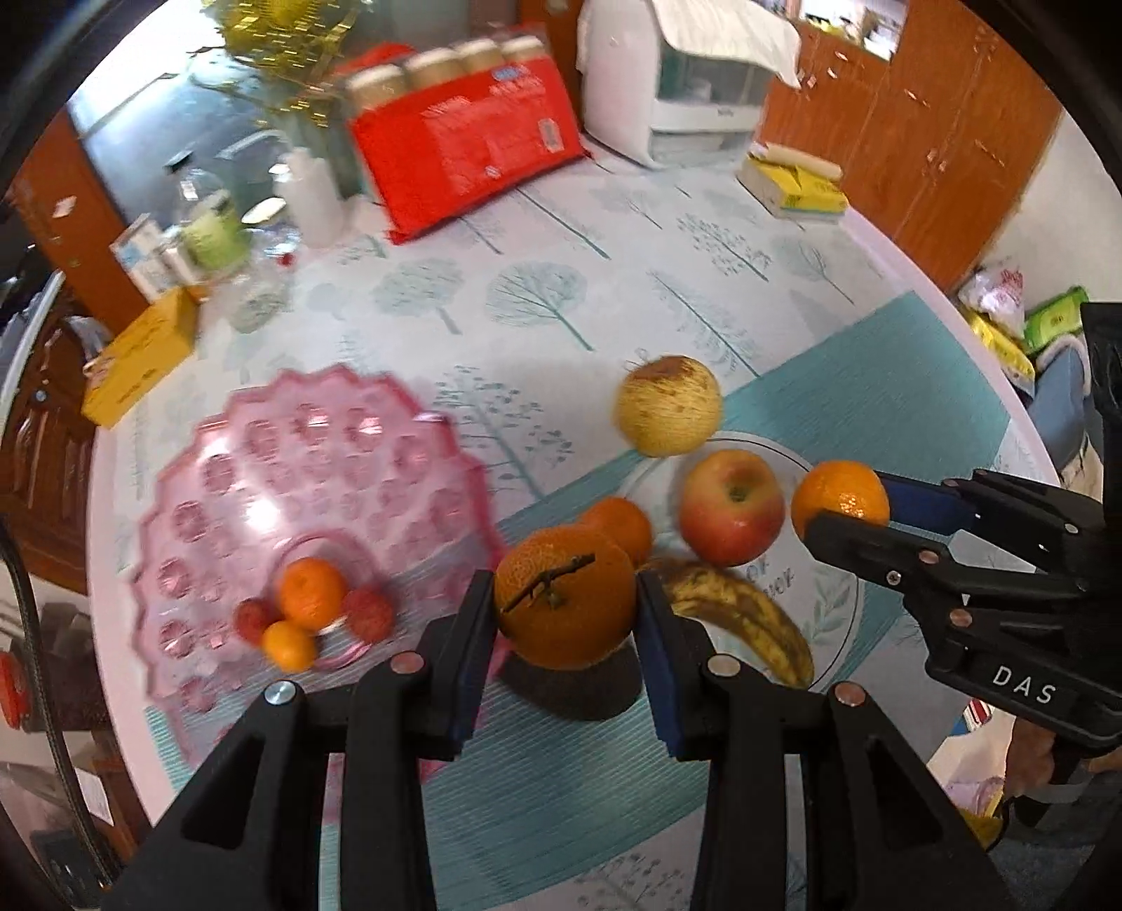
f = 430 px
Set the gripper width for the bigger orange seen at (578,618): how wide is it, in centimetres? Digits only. 3.6
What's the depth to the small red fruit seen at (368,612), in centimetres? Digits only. 22.1
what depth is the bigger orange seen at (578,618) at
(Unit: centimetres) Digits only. 10.2
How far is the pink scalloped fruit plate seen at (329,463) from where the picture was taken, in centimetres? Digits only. 26.6
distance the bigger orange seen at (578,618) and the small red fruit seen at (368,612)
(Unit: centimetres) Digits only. 17.0
